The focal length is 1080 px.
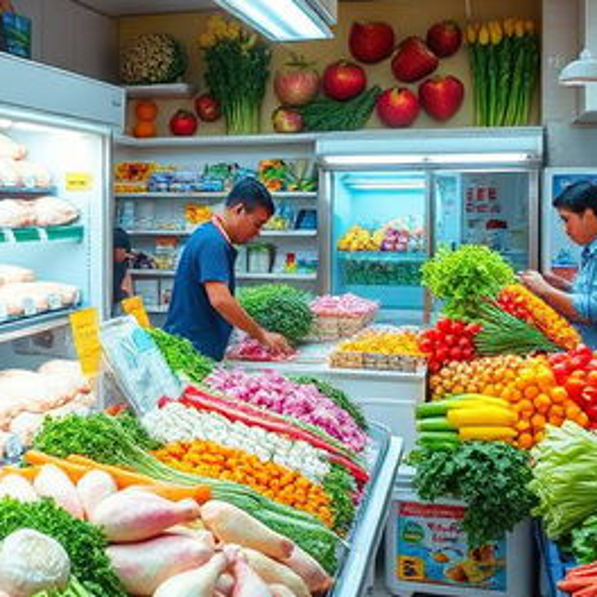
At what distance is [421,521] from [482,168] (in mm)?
4072

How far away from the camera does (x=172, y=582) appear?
2319mm

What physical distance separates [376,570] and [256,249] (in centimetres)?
406

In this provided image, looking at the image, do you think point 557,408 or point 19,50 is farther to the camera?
point 19,50

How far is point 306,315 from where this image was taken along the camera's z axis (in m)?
6.67

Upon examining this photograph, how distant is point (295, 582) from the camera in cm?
275

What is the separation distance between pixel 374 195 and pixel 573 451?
5152mm

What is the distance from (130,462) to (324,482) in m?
0.75

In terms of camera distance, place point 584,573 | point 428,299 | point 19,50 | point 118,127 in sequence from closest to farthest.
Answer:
point 584,573 → point 118,127 → point 19,50 → point 428,299

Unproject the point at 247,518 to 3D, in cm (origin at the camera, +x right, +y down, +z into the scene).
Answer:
(-14, 57, 280)

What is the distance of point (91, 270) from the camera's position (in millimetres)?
4898

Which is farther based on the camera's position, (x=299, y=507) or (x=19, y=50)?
(x=19, y=50)

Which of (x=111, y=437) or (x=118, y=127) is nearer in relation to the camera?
(x=111, y=437)

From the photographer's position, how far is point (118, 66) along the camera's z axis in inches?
389

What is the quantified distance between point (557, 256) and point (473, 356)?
9.94ft

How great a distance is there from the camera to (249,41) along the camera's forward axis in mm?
9280

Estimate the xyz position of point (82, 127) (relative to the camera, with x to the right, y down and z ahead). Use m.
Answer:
(-0.94, -0.75, 4.60)

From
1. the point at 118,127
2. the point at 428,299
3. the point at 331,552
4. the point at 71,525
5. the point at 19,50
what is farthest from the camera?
the point at 428,299

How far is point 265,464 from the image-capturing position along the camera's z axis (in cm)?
346

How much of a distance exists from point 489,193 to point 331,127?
4.60 ft

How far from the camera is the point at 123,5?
9.34 meters

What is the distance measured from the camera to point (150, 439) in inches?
138

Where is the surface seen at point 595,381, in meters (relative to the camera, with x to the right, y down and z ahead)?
(1.37, 0.38, 5.32)
